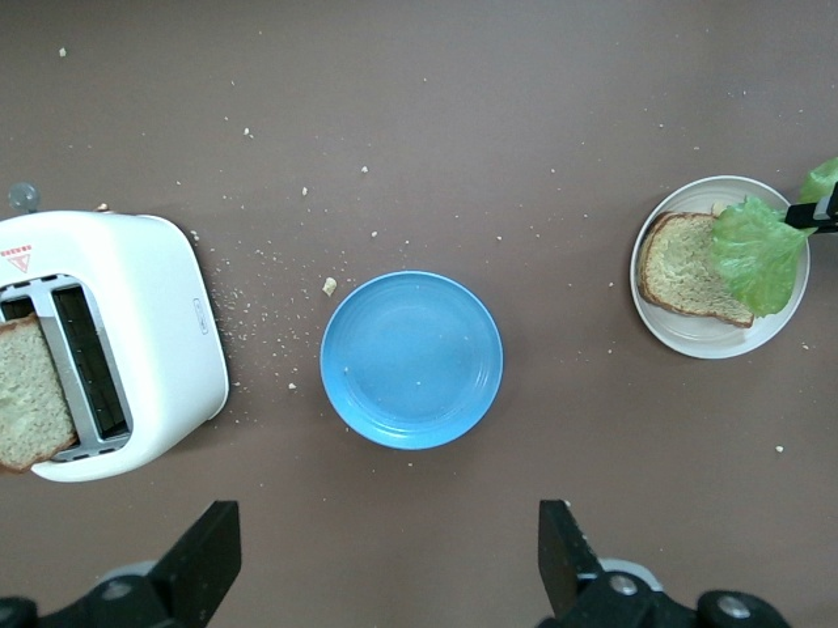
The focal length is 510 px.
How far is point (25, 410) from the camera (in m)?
0.377
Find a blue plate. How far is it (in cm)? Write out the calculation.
Location: (411, 352)
Opposite edges: (321, 360), (502, 360)
Span in the image = 502 - 321 = 181 px
Real span ~ 19.7 cm
Depth = focal length * real span / span in the image = 510 * 19.7 / 181 = 55.5 cm
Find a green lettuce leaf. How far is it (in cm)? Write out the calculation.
Location: (754, 254)
Opposite edges: (732, 292), (782, 214)
Span in the image = sqrt((782 - 732)**2 + (292 - 214)**2) = 93 px
Real span ~ 8.8 cm
Depth = focal length * real span / span in the image = 510 * 8.8 / 93 = 48.3 cm
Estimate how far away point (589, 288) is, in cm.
56.7
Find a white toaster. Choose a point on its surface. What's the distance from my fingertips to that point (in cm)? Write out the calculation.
Where the fingertips would meet: at (391, 511), depth ~ 16.4 cm
White toaster: at (111, 284), depth ~ 39.7 cm
Ahead = object depth - fingertip depth = 39.7 - 16.4 = 23.3 cm
Right of the fingertips ~ -23.5 cm
Down from the fingertips ~ -9.0 cm
Total distance = sqrt(ahead**2 + right**2 + down**2) = sqrt(23.3**2 + (-23.5)**2 + (-9.0)**2) = 34.3 cm
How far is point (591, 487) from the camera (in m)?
0.598
